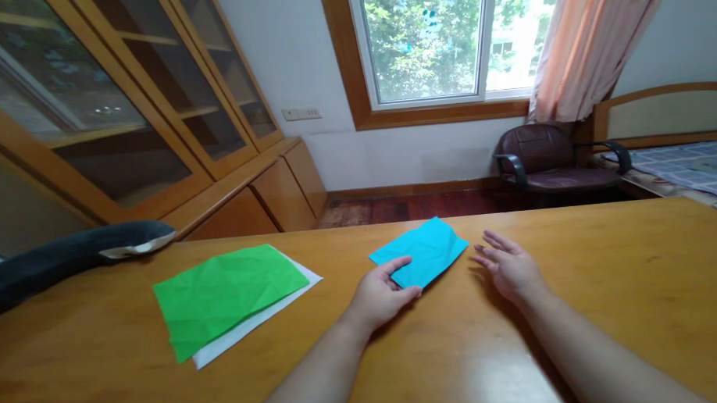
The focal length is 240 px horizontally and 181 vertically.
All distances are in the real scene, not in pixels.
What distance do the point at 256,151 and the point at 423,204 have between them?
1222 mm

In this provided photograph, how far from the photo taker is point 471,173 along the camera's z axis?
73.02 inches

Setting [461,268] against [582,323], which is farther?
[461,268]

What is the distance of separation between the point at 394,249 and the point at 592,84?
71.16 inches

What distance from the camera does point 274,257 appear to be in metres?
0.564

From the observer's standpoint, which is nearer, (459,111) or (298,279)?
(298,279)

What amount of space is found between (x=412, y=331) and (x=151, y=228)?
69.9 centimetres

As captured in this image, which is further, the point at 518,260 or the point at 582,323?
the point at 518,260

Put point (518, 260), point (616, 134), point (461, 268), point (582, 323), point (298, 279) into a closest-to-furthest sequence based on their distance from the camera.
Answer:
point (582, 323) < point (518, 260) < point (461, 268) < point (298, 279) < point (616, 134)

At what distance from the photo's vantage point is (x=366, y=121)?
5.346ft

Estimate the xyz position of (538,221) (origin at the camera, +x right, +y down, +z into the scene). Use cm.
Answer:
(44.9, 6.9, 54.6)

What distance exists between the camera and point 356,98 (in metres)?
1.504

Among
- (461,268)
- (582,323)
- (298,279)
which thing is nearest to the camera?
(582,323)

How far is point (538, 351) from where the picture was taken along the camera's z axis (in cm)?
28.6

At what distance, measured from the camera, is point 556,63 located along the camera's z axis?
3.786 feet

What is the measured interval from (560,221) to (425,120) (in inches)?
54.12

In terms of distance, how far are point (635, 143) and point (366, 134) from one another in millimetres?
1782

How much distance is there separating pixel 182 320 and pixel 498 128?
6.523ft

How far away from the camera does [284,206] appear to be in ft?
4.405

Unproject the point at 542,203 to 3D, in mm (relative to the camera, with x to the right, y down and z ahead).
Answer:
(1423, 28, 1682)

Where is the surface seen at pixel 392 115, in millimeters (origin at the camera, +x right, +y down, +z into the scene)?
(235, -775, 1594)

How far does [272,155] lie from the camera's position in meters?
1.404

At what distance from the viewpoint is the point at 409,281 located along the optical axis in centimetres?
38.1
